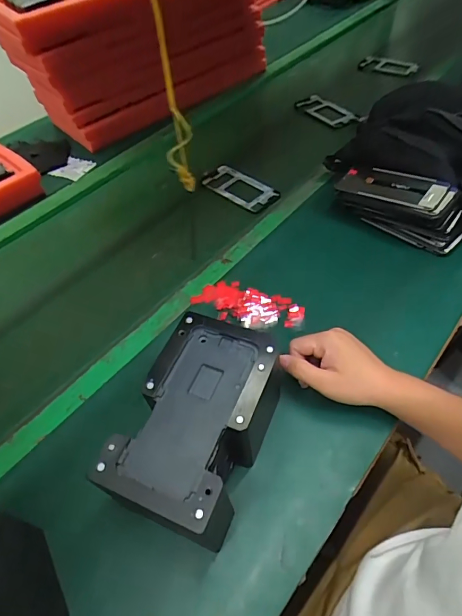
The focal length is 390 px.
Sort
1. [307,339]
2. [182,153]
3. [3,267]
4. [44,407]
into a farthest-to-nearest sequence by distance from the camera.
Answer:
[3,267] > [44,407] > [307,339] > [182,153]

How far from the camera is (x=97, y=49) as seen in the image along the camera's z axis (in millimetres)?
832

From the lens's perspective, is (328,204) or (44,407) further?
(328,204)

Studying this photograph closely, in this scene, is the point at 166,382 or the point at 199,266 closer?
the point at 166,382

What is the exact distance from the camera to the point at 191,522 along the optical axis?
0.302 m

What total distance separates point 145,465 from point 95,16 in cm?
80.4

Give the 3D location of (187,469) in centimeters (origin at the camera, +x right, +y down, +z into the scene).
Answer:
(-3.7, 13.6, 32.9)

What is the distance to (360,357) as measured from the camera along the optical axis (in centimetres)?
43.2

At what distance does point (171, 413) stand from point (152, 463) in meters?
0.046

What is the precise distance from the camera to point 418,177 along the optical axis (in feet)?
2.006

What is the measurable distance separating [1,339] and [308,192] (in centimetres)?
57.6

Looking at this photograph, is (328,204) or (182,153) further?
(328,204)

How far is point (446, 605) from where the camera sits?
25.4cm

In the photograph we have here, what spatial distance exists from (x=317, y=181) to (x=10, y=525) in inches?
27.00

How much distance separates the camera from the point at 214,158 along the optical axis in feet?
3.420

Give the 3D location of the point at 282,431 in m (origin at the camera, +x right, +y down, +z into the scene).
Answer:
(0.058, 0.140, 0.445)

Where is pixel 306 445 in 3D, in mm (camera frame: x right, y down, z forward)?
(84, 152, 435)

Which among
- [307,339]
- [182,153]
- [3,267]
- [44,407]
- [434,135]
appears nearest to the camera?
[182,153]

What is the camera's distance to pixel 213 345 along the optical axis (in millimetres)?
409

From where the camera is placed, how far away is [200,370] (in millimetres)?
392

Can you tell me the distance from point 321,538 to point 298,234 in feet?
1.500

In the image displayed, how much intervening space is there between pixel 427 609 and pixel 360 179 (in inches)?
21.87

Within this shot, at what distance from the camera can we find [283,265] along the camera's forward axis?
67.2cm
